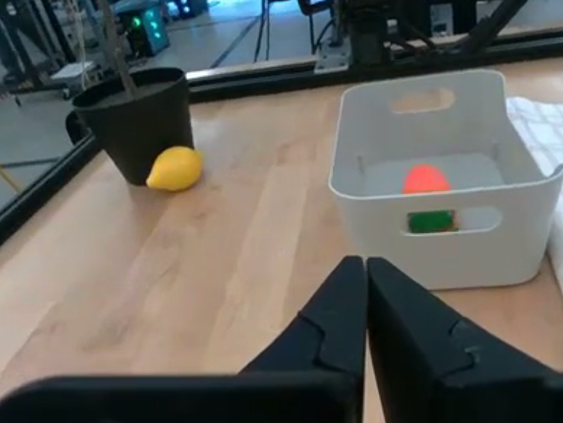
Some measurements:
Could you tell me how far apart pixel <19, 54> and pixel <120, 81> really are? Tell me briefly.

roughly 4101 mm

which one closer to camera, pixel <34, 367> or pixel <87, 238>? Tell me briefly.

pixel <34, 367>

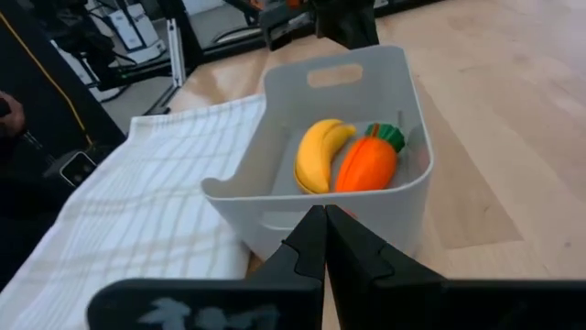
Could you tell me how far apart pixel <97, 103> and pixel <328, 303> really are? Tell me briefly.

roughly 2723 mm

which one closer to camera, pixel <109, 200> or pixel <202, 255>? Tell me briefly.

pixel <202, 255>

